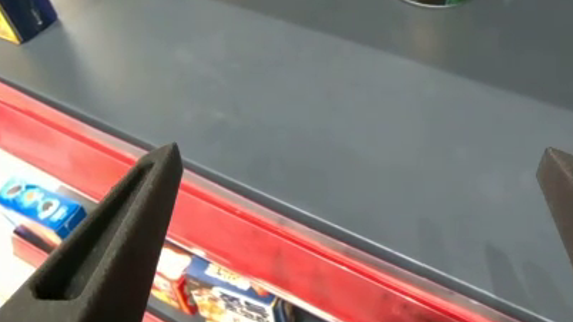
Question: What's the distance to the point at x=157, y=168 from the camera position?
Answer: Somewhere near 11.2 cm.

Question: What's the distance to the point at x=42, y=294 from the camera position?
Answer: Somewhere near 8.1 cm.

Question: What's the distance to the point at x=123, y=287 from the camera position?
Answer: Somewhere near 8.9 cm.

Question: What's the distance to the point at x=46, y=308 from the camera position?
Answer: Somewhere near 7.5 cm.

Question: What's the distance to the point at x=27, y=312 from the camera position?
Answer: Somewhere near 7.5 cm.

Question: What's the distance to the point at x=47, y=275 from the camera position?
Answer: Somewhere near 8.3 cm.

